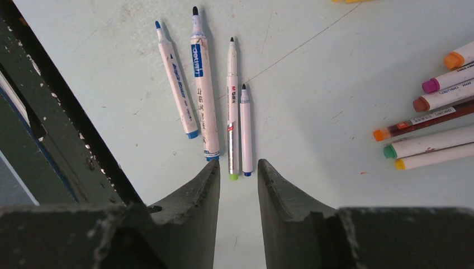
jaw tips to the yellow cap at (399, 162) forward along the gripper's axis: 1 inch
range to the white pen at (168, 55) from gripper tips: 5 inches
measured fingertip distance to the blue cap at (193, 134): 4 inches
